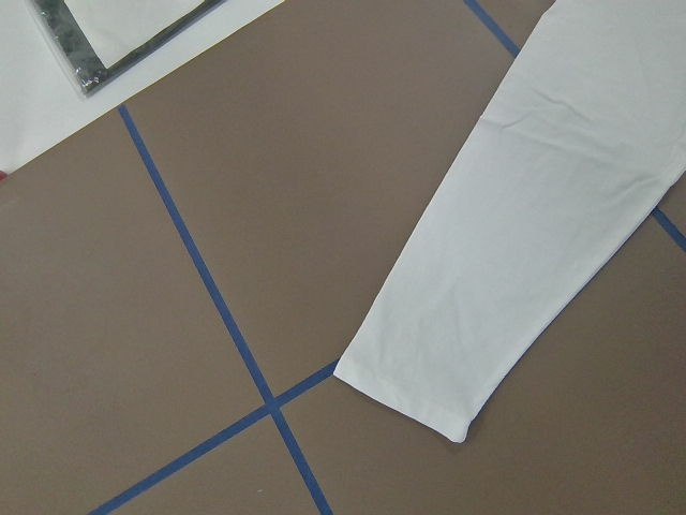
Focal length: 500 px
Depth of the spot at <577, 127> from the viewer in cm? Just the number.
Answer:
49.3
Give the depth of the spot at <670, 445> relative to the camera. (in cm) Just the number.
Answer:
41.1
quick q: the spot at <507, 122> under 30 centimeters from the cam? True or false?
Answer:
False.
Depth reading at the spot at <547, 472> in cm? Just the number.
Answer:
42.1
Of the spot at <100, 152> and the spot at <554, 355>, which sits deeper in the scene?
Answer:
spot at <100, 152>
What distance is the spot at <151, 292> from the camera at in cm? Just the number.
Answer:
52.4
